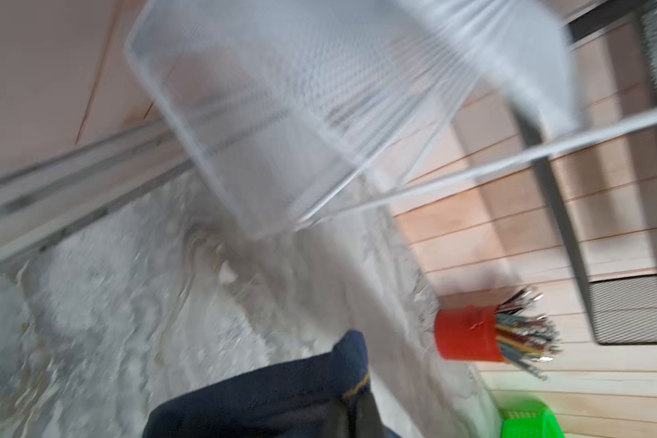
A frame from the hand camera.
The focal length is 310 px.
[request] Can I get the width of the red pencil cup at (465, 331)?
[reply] 10.8 cm
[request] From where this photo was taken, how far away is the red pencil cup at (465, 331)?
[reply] 54.9 cm
